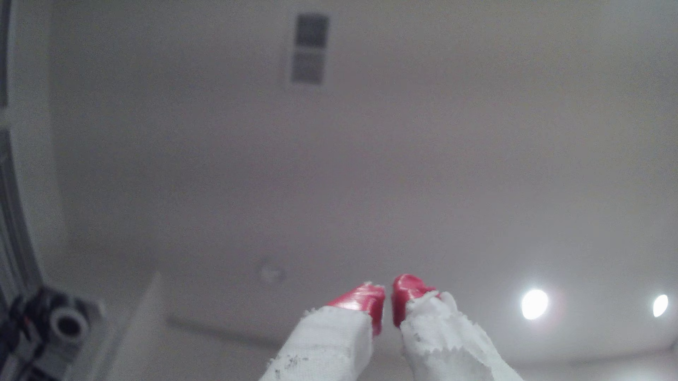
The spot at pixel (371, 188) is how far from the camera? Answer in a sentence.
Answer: The range from the camera to the spot at pixel (371, 188) is 90 cm.
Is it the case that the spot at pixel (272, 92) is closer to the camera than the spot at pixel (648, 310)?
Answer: yep
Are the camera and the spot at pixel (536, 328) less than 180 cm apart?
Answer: yep
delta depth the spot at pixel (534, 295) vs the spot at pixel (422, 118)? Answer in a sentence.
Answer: Subtracting the depth of the spot at pixel (422, 118) from that of the spot at pixel (534, 295) gives 17 cm.
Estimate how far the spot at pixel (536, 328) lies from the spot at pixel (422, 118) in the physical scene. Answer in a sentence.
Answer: As the crow flies, the spot at pixel (422, 118) to the spot at pixel (536, 328) is 66 cm.
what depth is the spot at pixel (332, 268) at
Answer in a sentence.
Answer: Along the camera's viewing axis, the spot at pixel (332, 268) is 101 cm out.
